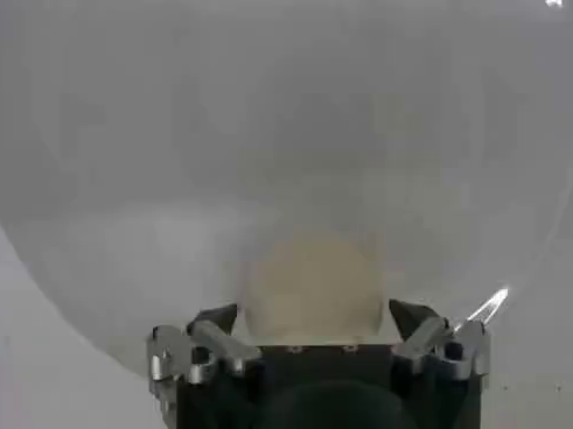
The real-world distance between the spot at pixel [27, 74] and the spot at pixel [121, 134] is approximately 4.8 cm.
In this image, the depth of the spot at pixel [63, 299] is roughly 20.5 cm.
The distance between the lens and the spot at pixel [121, 134] is 20.1 cm.
